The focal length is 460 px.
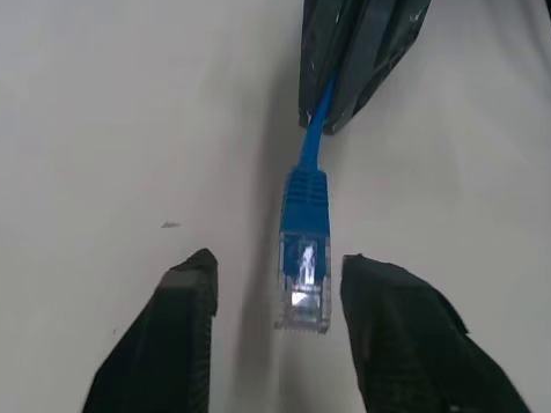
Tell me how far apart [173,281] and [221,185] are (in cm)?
10.2

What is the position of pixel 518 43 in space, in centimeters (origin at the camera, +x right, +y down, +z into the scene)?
(13.0, -8.8, 25.8)

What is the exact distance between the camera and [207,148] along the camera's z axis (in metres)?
0.20

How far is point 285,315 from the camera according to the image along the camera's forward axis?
0.09 metres

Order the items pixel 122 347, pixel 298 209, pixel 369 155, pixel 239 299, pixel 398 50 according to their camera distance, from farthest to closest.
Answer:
pixel 369 155 → pixel 239 299 → pixel 398 50 → pixel 298 209 → pixel 122 347

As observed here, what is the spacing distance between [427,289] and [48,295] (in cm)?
13.4

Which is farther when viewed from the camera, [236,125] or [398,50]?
[236,125]

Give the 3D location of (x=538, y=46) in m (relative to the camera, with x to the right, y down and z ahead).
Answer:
(0.140, -0.085, 0.256)

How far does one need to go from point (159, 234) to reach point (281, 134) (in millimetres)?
74

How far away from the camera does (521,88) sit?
23.5cm

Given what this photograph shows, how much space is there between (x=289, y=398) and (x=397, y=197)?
3.63 inches

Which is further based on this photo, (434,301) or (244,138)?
(244,138)

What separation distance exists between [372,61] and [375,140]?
88mm

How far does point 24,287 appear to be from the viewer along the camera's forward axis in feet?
0.52

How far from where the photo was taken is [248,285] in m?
0.16

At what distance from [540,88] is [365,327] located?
20.0cm

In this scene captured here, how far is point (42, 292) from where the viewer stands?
0.16m

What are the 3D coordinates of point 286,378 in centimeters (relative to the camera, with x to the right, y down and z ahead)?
(0.3, 5.5, 14.3)

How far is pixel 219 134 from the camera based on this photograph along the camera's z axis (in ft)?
0.69

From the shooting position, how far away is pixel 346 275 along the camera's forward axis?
0.09m

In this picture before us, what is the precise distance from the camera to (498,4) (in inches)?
11.02

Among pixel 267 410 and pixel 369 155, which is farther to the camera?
pixel 369 155

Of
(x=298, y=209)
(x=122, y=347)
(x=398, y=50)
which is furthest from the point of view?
(x=398, y=50)
